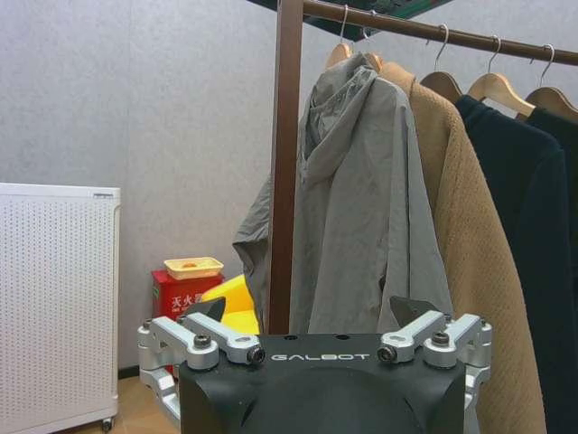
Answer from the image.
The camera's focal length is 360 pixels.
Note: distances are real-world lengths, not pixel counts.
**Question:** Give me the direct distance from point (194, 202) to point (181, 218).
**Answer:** 12 centimeters

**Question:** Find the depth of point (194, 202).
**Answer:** 200 centimeters

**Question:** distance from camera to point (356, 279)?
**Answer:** 47 centimeters

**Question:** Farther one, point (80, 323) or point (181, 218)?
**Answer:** Point (181, 218)

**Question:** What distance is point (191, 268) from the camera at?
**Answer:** 169 centimeters

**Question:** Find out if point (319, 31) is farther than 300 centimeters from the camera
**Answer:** Nope

